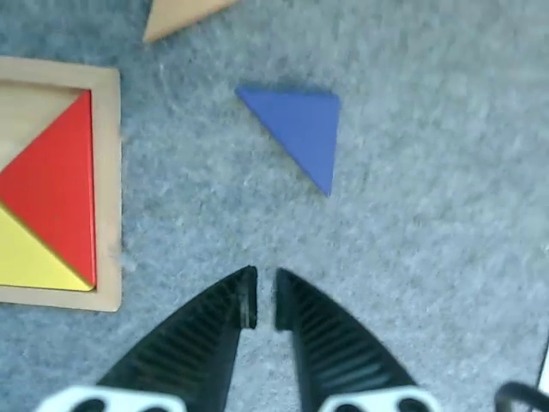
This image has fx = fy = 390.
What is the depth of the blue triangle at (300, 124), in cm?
18.2
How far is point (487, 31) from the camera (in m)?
0.18
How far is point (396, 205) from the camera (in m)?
0.20
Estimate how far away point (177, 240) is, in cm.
20.5
